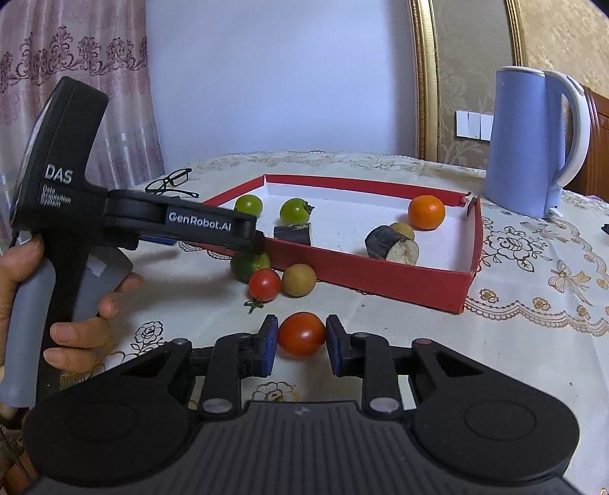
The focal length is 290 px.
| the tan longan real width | 27 millimetres |
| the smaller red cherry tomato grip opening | 25 millimetres |
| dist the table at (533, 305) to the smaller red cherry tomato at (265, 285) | 222 millimetres |
